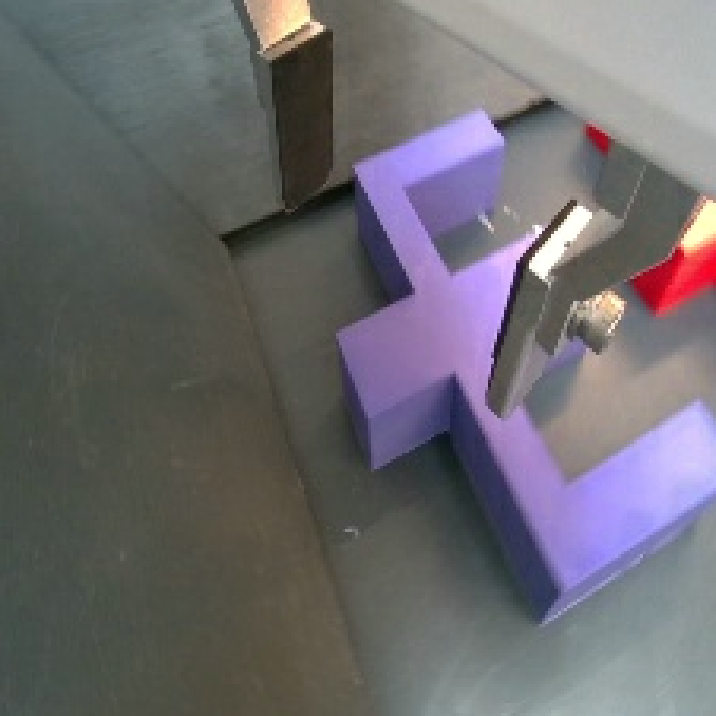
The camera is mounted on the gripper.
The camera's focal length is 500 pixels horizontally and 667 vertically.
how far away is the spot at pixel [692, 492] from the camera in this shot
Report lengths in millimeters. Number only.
148

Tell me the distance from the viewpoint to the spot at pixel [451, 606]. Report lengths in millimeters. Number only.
167

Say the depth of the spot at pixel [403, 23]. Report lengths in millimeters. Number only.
252

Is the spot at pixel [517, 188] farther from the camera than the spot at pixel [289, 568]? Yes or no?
yes

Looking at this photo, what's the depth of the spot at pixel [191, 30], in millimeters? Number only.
232

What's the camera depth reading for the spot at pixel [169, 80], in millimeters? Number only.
232

